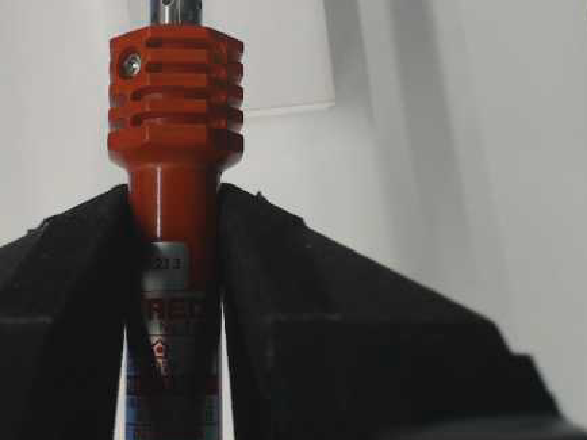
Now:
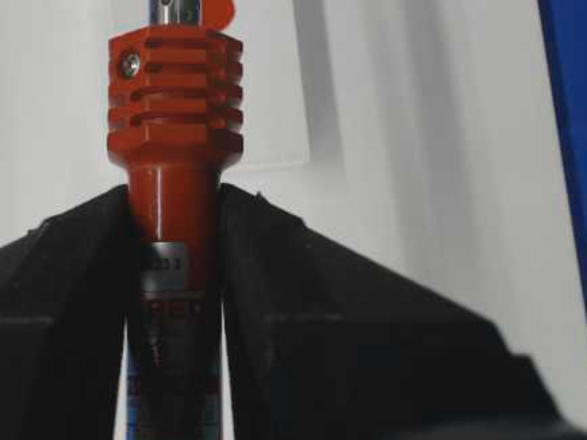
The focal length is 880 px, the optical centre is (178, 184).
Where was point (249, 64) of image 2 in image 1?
[267, 1]
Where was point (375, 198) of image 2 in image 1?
[404, 143]
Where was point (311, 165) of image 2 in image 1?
[336, 110]
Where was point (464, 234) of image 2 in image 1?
[500, 181]
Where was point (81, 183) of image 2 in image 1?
[92, 133]
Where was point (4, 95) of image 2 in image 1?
[10, 41]
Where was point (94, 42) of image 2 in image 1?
out of view
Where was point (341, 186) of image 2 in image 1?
[368, 131]
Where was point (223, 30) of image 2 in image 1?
out of view
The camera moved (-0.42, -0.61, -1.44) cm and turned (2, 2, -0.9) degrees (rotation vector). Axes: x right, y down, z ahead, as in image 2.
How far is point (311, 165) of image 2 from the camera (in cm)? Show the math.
In image 1: (336, 110)
Lens distortion: small
Corrected for the turn = (336, 110) rotated by (-2, -2, 0.9) degrees = (305, 143)
Disparity in y = 143 - 165 = -22 px
Pixels from centre = 143 - 184 = -41 px
Depth = (focal length * move down - pixels from centre * move ahead) / disparity = (880 * (-0.61) - (-41) * (-1.44)) / (-22) = (-536.8 - 59.04) / (-22) = -595.84 / (-22) = 27.1 cm
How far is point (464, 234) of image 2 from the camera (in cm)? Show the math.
In image 1: (500, 181)
Lens distortion: small
Corrected for the turn = (500, 181) rotated by (-2, -2, 0.9) degrees = (466, 216)
Disparity in y = 216 - 234 = -18 px
Pixels from centre = 216 - 184 = 32 px
Depth = (focal length * move down - pixels from centre * move ahead) / disparity = (880 * (-0.61) - 32 * (-1.44)) / (-18) = (-536.8 - (-46.08)) / (-18) = -490.72 / (-18) = 27.3 cm
